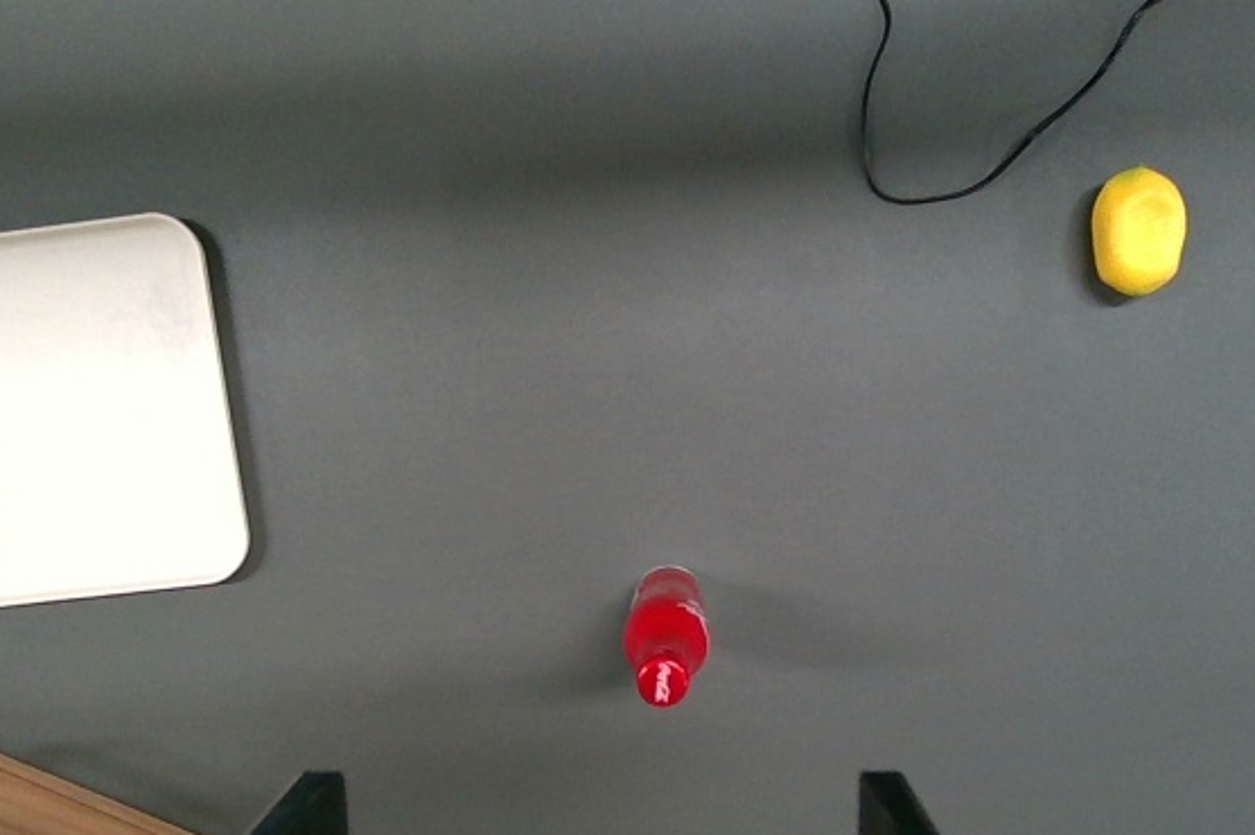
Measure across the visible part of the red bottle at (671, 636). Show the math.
True size ≈ 4.8 cm
Edges: (626, 636), (707, 636)
Apparent size = 707 - 626 = 81 px
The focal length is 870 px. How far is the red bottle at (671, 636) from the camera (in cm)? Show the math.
Depth = focal length · true size / apparent size = 870 · 4.8 / 81 = 51.6 cm
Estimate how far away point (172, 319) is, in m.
0.62
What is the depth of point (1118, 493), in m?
0.62
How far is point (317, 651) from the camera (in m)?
0.65
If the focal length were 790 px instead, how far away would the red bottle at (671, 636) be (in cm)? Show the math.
Depth = focal length · true size / apparent size = 790 · 4.8 / 81 = 46.8 cm
